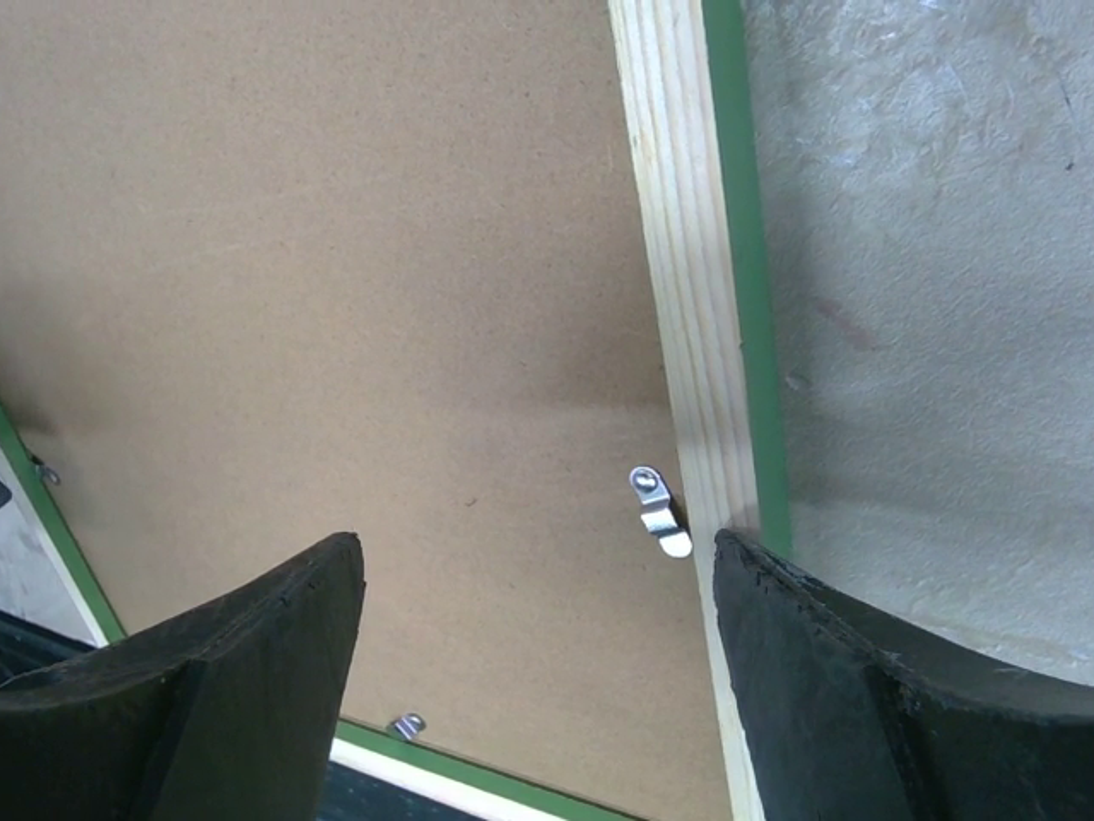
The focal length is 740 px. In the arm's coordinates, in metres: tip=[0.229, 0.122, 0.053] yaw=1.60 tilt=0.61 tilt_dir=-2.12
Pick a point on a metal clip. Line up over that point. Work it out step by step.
Metal clip: pixel (660, 505)
Spot straight below the gripper: (606, 462)
Gap right in the image ≈ 0.014 m
Gap up in the image ≈ -0.007 m
Image right, in the arm's axes = (cos(yaw), sin(yaw)) = (cos(1.60), sin(1.60)) = (-0.029, 1.000)
Image up, in the arm's axes = (-sin(yaw), cos(yaw)) = (-1.000, -0.029)
Move = gap right * image right + gap up * image up = 0.014 * (-0.029, 1.000) + (-0.007) * (-1.000, -0.029) = (0.007, 0.014) m
Target = tip + move = (0.229, 0.122) + (0.007, 0.014) = (0.236, 0.136) m
Distance to move = sqrt(0.007^2 + 0.014^2) = 0.016 m
Lined up before moving (within 0.02 m)? 0.016 < 0.02, so yes
